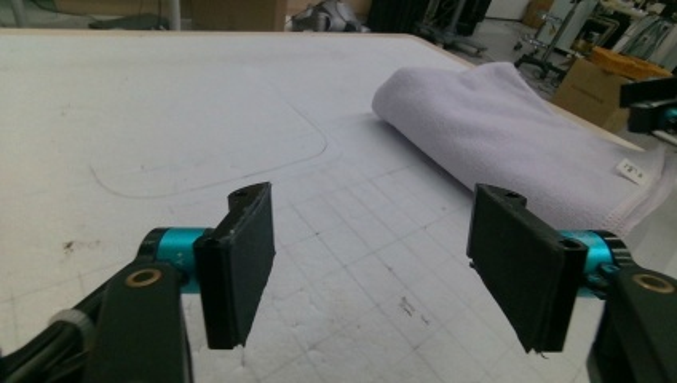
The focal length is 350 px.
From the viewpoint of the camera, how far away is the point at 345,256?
6.62 inches

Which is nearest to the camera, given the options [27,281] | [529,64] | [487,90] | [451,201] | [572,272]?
[572,272]

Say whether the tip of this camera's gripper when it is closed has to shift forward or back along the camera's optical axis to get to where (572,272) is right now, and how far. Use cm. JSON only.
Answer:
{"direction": "back", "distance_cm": 4.9}

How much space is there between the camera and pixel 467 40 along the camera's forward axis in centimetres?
319.5

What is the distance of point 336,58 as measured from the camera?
0.401 m

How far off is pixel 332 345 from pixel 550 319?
0.085 meters

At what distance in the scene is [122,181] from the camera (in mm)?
175

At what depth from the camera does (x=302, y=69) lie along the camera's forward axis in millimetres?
350

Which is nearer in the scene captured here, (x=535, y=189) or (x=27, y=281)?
(x=27, y=281)

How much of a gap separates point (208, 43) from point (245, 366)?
12.78 inches

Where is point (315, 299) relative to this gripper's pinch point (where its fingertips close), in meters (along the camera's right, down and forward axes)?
(-0.020, 0.039, 0.033)

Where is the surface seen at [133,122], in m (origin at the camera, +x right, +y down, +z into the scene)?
(-0.128, -0.043, 0.216)

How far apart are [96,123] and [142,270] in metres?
0.183

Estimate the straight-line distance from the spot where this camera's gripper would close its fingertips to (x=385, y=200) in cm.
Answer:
10.0

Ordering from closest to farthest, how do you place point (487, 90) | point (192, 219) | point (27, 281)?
point (27, 281)
point (192, 219)
point (487, 90)

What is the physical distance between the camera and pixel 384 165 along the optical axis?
0.793ft

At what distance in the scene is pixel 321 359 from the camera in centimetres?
12.7

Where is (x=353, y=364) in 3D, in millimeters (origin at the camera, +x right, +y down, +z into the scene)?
(6, 65, 128)

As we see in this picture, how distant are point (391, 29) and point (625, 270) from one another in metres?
3.067

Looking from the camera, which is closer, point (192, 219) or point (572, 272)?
point (572, 272)

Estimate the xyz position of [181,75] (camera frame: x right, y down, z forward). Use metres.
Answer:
(-0.127, -0.093, 0.280)

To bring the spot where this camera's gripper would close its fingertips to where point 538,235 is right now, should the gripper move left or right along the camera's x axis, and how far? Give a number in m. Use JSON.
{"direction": "right", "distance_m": 0.030}

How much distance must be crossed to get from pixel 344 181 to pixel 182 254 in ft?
0.480

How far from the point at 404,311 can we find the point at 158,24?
2253 millimetres

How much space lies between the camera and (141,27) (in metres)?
1.846

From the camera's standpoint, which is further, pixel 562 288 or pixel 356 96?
pixel 356 96

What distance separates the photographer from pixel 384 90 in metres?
0.269
